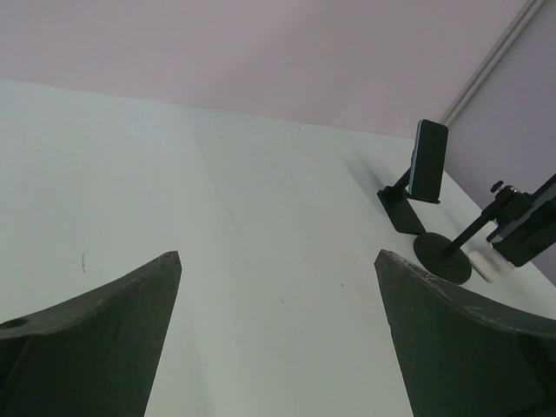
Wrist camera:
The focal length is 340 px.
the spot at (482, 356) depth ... 3 inches.
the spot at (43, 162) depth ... 18 inches.
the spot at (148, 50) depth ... 24 inches.
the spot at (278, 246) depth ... 20 inches.
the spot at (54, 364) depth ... 3 inches.
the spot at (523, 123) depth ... 33 inches.
